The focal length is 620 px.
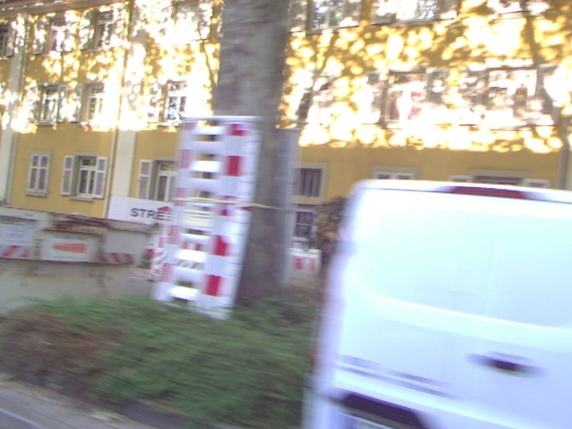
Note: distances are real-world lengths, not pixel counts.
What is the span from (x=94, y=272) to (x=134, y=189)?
48.9 feet

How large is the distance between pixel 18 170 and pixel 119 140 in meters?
6.52

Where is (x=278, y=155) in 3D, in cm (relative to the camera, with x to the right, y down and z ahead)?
(-8, -61, 681)

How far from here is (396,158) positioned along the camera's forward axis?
1806 cm

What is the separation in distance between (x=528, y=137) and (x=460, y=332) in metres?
14.4

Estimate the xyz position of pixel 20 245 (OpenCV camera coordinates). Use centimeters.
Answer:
(-351, 40, 836)

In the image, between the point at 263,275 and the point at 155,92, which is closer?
the point at 263,275

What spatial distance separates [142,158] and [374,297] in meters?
21.5

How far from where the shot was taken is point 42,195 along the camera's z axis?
2695 cm

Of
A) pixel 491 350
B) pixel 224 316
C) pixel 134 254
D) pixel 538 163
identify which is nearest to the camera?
pixel 491 350

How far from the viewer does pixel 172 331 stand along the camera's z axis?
17.8ft

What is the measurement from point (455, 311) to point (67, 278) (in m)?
7.19

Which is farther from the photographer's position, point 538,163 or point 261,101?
point 538,163

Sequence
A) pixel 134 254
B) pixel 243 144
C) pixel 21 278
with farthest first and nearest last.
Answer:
1. pixel 134 254
2. pixel 21 278
3. pixel 243 144

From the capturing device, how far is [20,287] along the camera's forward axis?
27.5 feet

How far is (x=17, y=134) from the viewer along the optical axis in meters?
28.4

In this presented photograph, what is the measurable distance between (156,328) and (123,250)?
4.37 m

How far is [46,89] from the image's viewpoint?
2768 cm

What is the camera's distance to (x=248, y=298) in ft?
21.3

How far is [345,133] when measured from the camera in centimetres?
1907

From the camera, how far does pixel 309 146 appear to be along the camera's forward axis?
19775 millimetres

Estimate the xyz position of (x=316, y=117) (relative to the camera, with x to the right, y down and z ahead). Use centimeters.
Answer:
(99, -295, 1987)

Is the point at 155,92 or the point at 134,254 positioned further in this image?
the point at 155,92
